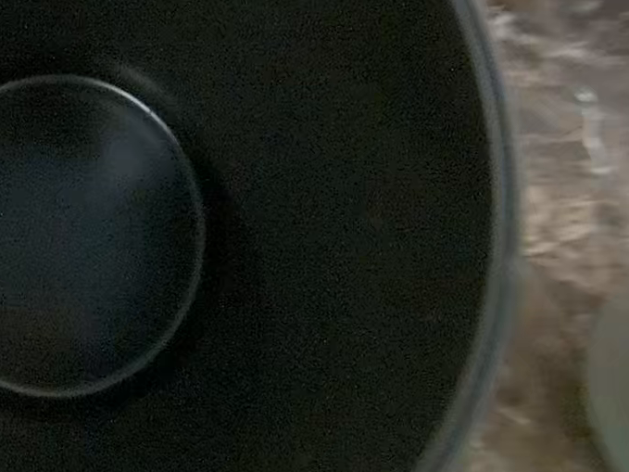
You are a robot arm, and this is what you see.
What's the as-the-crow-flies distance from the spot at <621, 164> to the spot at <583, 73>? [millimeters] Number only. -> 27
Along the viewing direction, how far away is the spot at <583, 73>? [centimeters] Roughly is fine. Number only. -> 22
